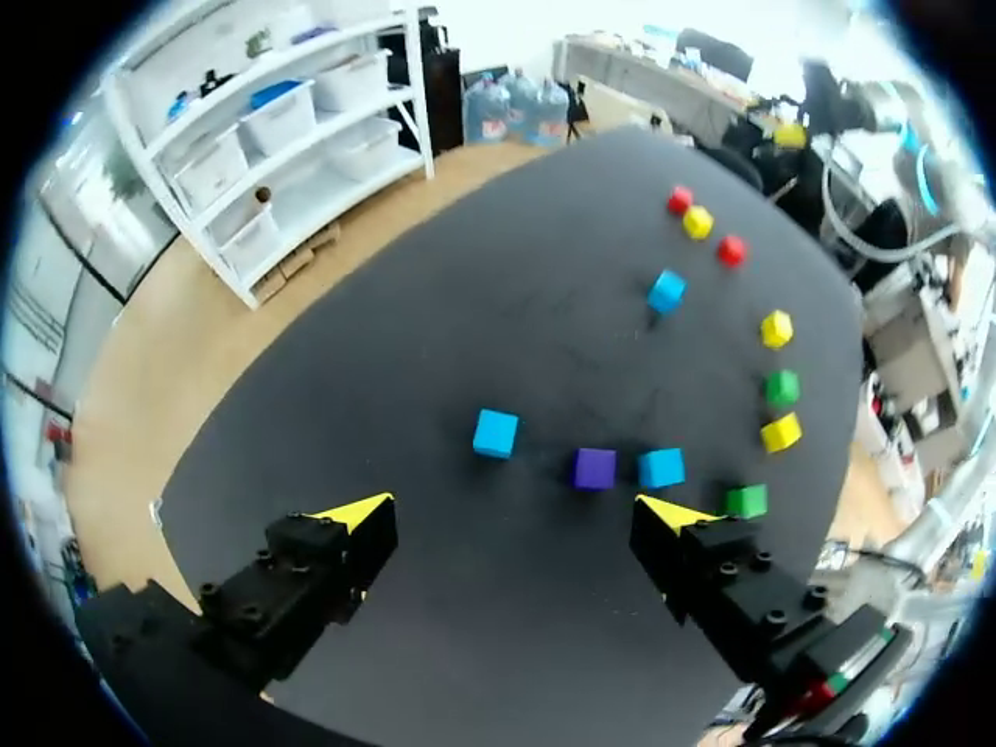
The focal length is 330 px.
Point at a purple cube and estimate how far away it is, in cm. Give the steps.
Position in the image: (596, 462)
Opposite edges: (595, 448), (595, 489)
Size in pixels = 489 − 448 = 41 px
Actual size ≈ 3.2 cm
Distance from the camera = focal length × actual size / size in pixels = 330 × 3.2 / 41 = 25.8 cm
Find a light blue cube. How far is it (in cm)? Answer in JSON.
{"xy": [669, 288], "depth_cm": 31.0}
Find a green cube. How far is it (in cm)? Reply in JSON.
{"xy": [744, 501], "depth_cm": 23.0}
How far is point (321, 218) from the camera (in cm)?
112.5
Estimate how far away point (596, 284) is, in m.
0.343
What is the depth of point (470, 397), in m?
0.288
